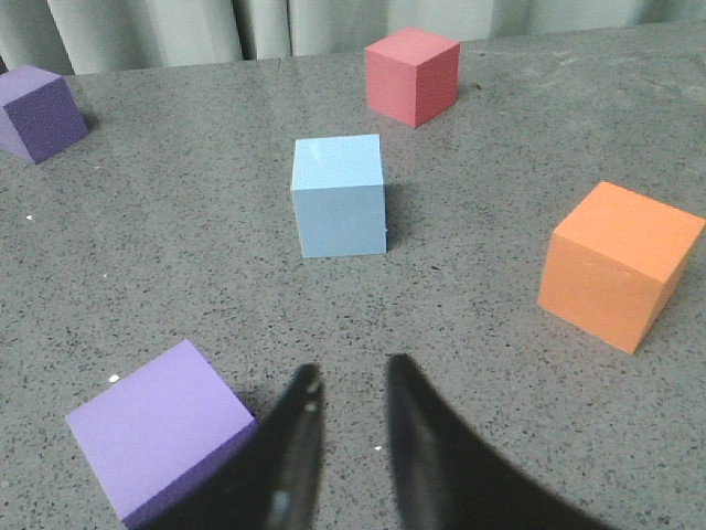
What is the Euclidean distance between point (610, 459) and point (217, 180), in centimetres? Best guess: 34.9cm.
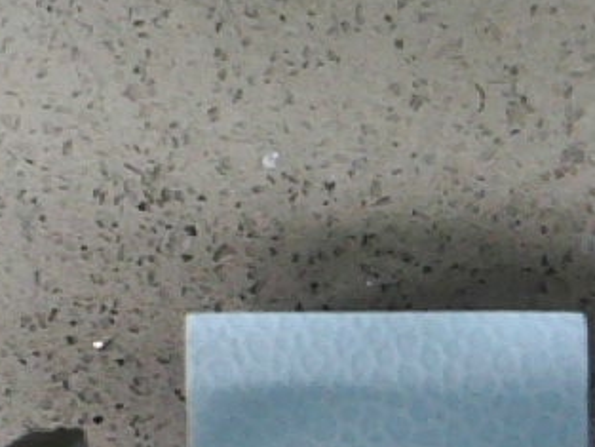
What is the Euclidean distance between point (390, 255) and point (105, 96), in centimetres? Best guess: 7.2cm.
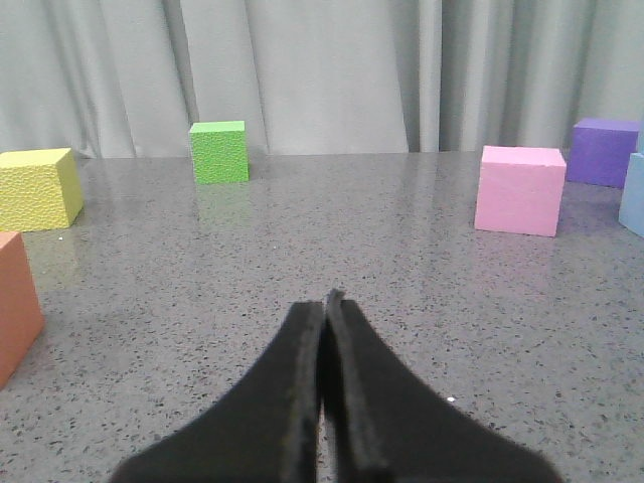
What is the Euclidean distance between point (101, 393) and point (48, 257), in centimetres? Best guess: 19.4cm.
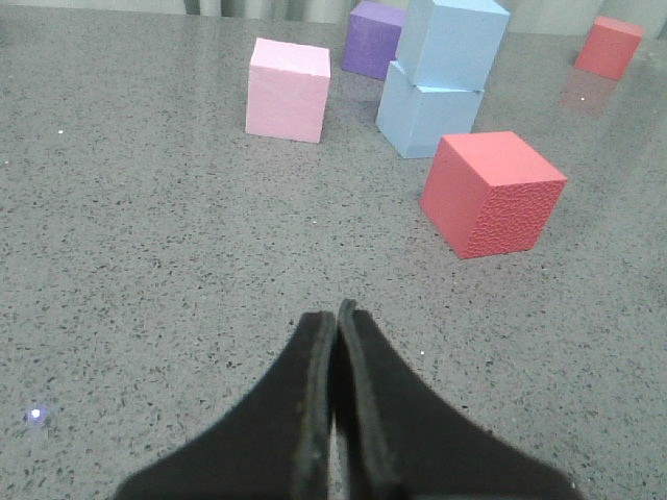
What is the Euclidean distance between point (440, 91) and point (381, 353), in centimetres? Best guess: 34.0cm.
